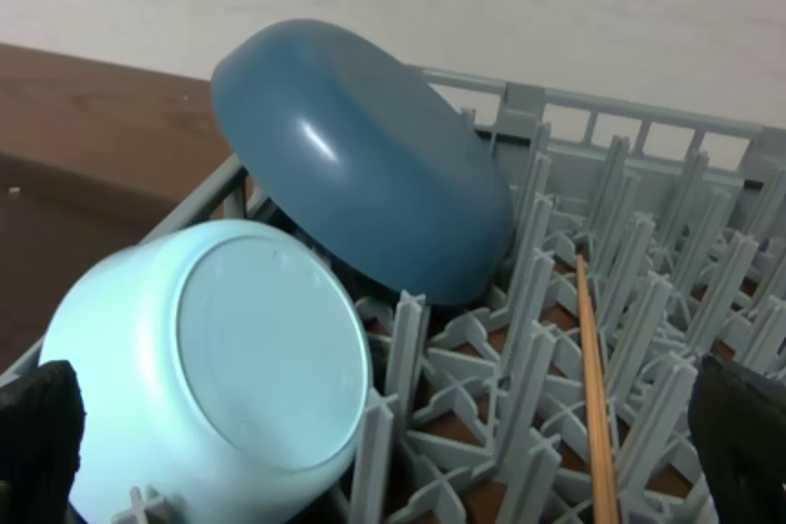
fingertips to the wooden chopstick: 0.203 metres
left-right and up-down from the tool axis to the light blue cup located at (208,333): 0.057 metres to the left; 0.044 metres down
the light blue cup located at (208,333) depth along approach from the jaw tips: 0.075 metres
